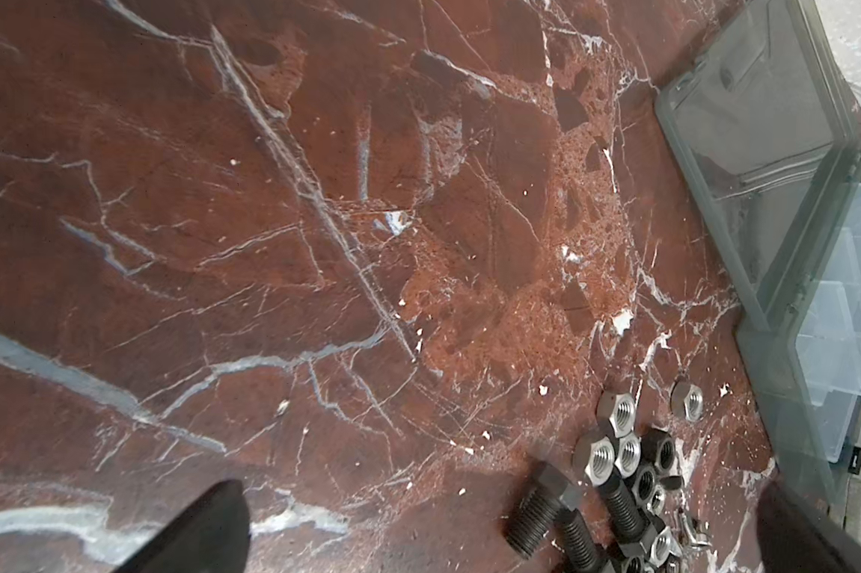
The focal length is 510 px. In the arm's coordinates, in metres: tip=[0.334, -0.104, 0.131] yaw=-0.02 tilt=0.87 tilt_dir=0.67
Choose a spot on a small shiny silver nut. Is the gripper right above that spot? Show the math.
Small shiny silver nut: at (592, 459)
Spot straight below the gripper: (271, 386)
Error right in the picture ≈ 0.174 m
Error up in the picture ≈ -0.068 m
Picture right, in the arm's axes = (cos(yaw), sin(yaw)) = (cos(-0.02), sin(-0.02)) = (1.000, -0.020)
Picture up, in the arm's axes = (-sin(yaw), cos(yaw)) = (0.020, 1.000)
Move = error right · picture right + error up · picture up = 0.174 · (1.000, -0.020) + (-0.068) · (0.020, 1.000) = (0.173, -0.071) m
New position = tip + move = (0.334, -0.104) + (0.173, -0.071) = (0.507, -0.175) m
Length of the move = √(0.173² + (-0.071)²) = 0.187 m
Lined up (within 0.02 m)? 0.187 ≥ 0.02, so no
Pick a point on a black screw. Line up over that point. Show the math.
Black screw: at (627, 521)
Spot straight below the gripper: (271, 386)
Error right in the picture ≈ 0.204 m
Error up in the picture ≈ -0.110 m
Picture right, in the arm's axes = (cos(yaw), sin(yaw)) = (cos(-0.02), sin(-0.02)) = (1.000, -0.020)
Picture up, in the arm's axes = (-sin(yaw), cos(yaw)) = (0.020, 1.000)
Move = error right · picture right + error up · picture up = 0.204 · (1.000, -0.020) + (-0.110) · (0.020, 1.000) = (0.202, -0.114) m
New position = tip + move = (0.334, -0.104) + (0.202, -0.114) = (0.536, -0.218) m
Length of the move = √(0.202² + (-0.114)²) = 0.232 m
Lined up before the move (within 0.02 m)? 0.232 ≥ 0.02, so no
